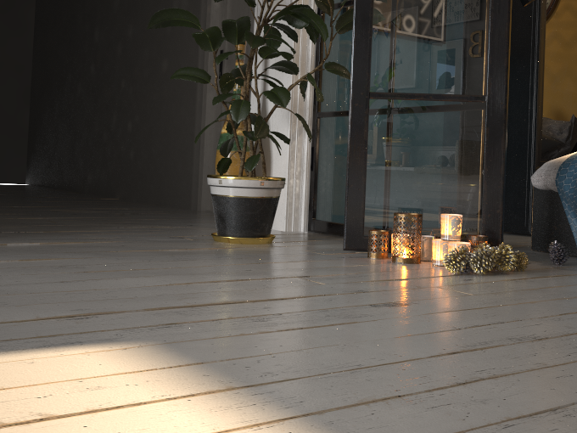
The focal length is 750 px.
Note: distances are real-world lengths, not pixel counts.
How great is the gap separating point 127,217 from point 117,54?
2711 millimetres

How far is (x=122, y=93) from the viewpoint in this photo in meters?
6.67

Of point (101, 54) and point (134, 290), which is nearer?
point (134, 290)

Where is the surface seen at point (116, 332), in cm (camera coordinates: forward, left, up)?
(156, 34, -23)

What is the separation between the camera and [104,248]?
2984 mm

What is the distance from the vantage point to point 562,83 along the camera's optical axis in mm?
4404

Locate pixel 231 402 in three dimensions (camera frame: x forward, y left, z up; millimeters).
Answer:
(1134, 83, -270)

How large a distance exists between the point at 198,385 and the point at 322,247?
2.17 m

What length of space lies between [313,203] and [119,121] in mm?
3200

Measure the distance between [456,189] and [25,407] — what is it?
2.24 m

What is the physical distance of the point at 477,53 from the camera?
2.99m

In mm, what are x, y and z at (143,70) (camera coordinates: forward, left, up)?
(6290, 1214, 1229)

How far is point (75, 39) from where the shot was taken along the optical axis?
25.5 ft

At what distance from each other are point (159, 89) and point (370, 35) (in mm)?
3272

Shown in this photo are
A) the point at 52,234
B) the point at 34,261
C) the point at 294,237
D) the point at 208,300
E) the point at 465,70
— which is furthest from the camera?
the point at 294,237

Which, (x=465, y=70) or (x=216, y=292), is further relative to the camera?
(x=465, y=70)

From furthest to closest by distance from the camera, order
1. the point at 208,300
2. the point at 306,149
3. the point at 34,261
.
the point at 306,149 > the point at 34,261 > the point at 208,300

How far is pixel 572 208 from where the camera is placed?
3.23 meters

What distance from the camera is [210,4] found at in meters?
5.40

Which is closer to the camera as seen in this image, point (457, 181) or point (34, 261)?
point (34, 261)

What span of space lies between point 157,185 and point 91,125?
5.52ft

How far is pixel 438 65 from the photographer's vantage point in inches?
119

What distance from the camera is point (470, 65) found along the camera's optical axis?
2998 mm
